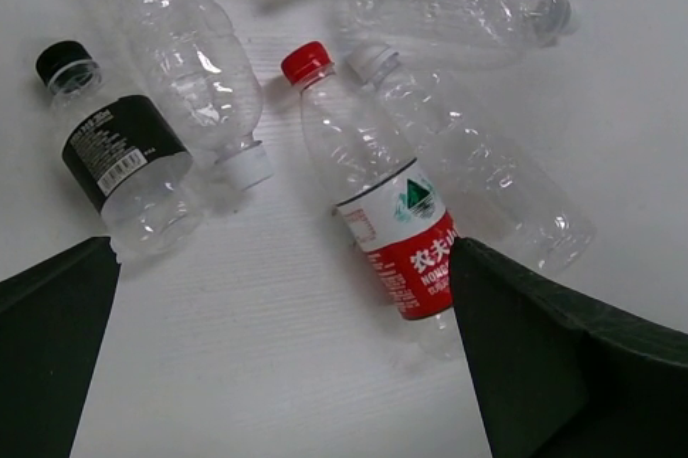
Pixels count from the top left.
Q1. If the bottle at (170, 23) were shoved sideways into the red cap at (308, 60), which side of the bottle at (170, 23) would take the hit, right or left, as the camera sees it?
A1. right

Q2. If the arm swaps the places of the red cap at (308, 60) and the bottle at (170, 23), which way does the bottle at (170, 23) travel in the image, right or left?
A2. right

